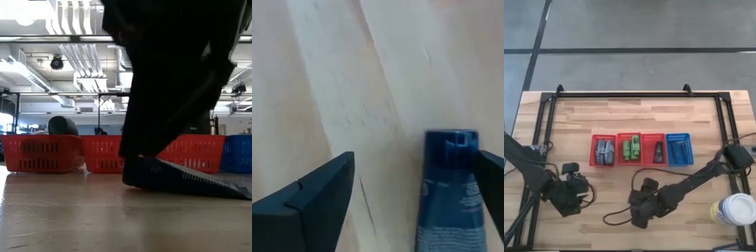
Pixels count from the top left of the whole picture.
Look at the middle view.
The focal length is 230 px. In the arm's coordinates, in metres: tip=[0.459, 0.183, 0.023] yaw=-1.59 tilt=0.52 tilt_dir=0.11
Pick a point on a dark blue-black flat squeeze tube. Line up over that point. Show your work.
Dark blue-black flat squeeze tube: at (447, 189)
Spot straight below the gripper: (419, 164)
Gap right in the picture: about 0.013 m
Gap up in the picture: about -0.012 m
Picture right, in the arm's axes = (cos(yaw), sin(yaw)) = (cos(-1.59), sin(-1.59)) = (-0.019, -1.000)
Picture up, in the arm's axes = (-sin(yaw), cos(yaw)) = (1.000, -0.019)
Move = gap right * picture right + gap up * picture up = 0.013 * (-0.019, -1.000) + (-0.012) * (1.000, -0.019) = (-0.012, -0.013) m
Goal = tip + move = (0.459, 0.183) + (-0.012, -0.013) = (0.447, 0.170) m
Distance to move = sqrt((-0.012)^2 + (-0.013)^2) = 0.018 m
Already lined up (within 0.02 m)? 0.018 < 0.02, so yes
